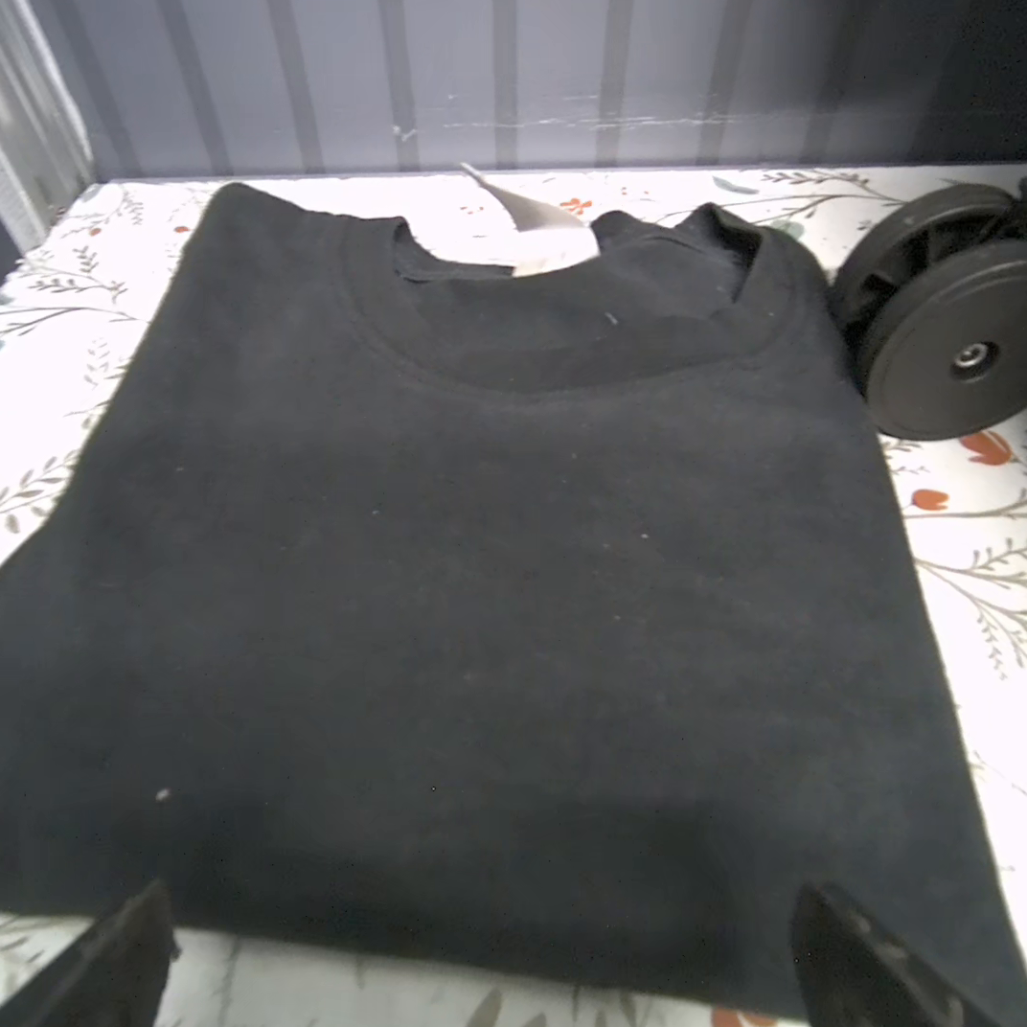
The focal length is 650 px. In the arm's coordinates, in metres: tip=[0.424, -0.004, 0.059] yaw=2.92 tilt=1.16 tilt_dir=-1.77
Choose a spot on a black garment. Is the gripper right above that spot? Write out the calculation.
Black garment: pixel (450, 646)
Spot straight below the gripper: (485, 976)
Error right in the image ≈ -0.006 m
Error up in the image ≈ 0.059 m
Image right, in the arm's axes = (cos(yaw), sin(yaw)) = (cos(2.92), sin(2.92)) = (-0.976, 0.220)
Image up, in the arm's axes = (-sin(yaw), cos(yaw)) = (-0.220, -0.976)
Move = error right × image right + error up × image up = -0.006 × (-0.976, 0.220) + 0.059 × (-0.220, -0.976) = (-0.007, -0.059) m
New position = tip + move = (0.424, -0.004) + (-0.007, -0.059) = (0.417, -0.063) m
Length of the move = √((-0.007)² + (-0.059)²) = 0.059 m
Lined up (within 0.02 m)? 0.059 ≥ 0.02, so no
